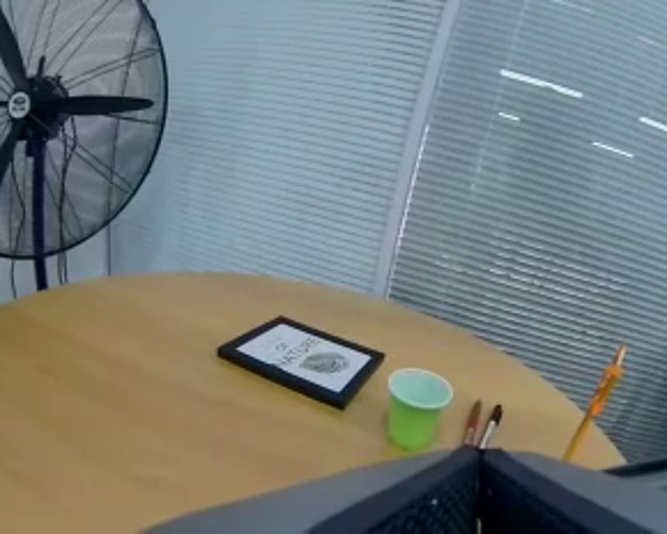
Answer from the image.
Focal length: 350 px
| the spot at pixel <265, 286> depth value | 79.0 cm. |
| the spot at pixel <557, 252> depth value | 71.7 cm. |
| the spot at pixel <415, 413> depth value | 34.2 cm. |
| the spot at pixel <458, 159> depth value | 79.1 cm. |
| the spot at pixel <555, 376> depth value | 77.0 cm. |
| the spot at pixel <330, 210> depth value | 95.4 cm. |
